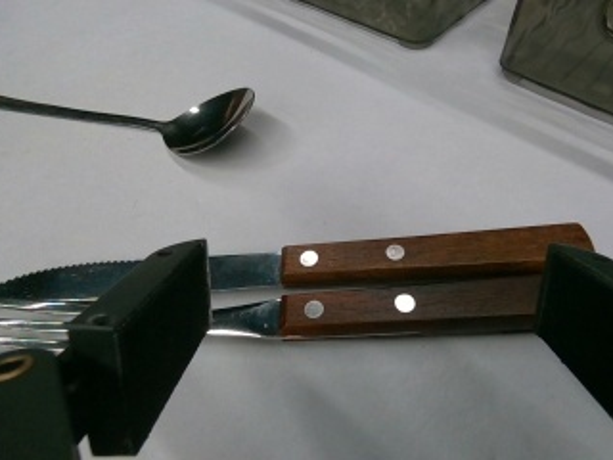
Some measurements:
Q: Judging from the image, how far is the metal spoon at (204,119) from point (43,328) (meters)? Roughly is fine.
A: About 0.10 meters
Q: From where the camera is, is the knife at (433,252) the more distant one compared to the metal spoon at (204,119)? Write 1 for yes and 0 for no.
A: 0
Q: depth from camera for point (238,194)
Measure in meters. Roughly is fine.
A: About 0.16 meters
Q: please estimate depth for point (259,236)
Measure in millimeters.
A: About 151 millimeters
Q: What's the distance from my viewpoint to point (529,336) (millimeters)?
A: About 119 millimeters
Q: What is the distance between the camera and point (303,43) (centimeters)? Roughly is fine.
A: About 22 centimeters
